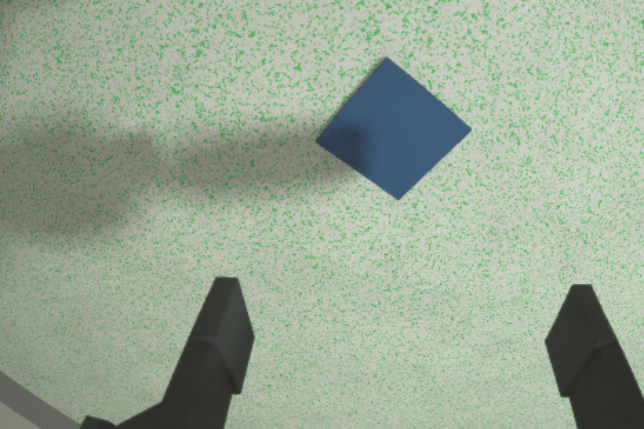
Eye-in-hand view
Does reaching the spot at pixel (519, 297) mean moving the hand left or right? right
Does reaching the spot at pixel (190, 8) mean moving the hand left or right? left
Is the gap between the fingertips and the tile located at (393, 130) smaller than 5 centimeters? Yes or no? no
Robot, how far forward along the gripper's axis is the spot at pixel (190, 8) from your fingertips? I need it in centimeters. 11.7
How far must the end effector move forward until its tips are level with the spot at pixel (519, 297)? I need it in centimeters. 12.0
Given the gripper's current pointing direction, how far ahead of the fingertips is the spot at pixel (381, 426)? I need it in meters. 0.119
